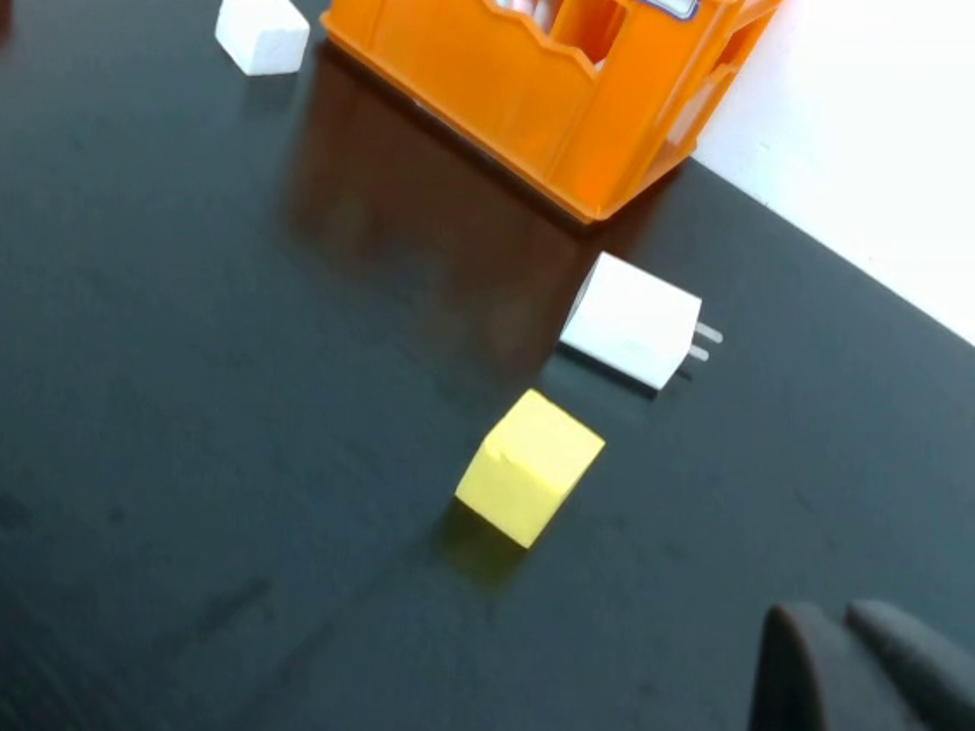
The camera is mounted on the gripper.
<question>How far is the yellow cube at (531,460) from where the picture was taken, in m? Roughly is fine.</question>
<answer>I'd say 0.38 m.</answer>
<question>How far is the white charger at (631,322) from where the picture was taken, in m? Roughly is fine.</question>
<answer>I'd say 0.48 m.</answer>
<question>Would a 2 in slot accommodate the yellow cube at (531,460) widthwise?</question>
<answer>yes</answer>
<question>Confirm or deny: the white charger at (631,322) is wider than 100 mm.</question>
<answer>no</answer>
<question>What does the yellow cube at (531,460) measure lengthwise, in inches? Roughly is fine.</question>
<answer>Roughly 2 in at its longest.</answer>
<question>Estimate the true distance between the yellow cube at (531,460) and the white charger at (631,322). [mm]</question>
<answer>Estimated: 125 mm.</answer>
